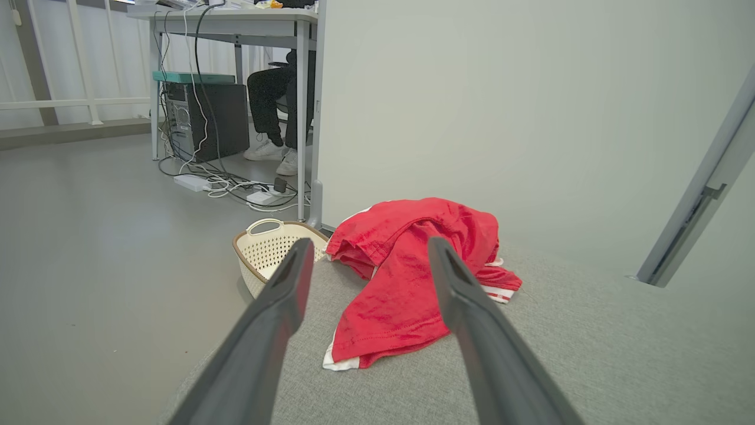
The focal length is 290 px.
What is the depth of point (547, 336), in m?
0.293
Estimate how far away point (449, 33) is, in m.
0.717
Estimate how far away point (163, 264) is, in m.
0.970
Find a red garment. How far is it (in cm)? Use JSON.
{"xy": [391, 325], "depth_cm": 27.0}
